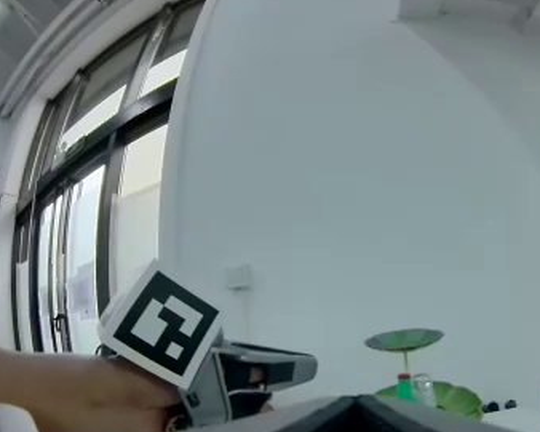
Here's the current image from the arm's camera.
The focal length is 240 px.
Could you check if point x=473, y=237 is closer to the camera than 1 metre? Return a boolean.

true

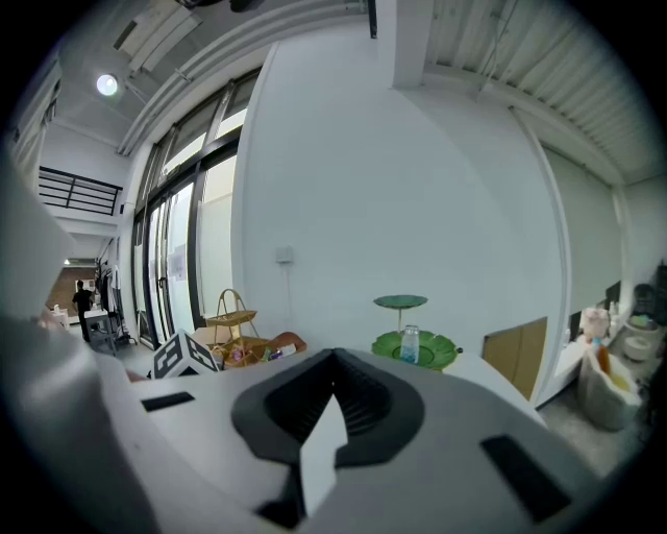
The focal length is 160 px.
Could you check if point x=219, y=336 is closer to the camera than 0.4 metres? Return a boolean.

false

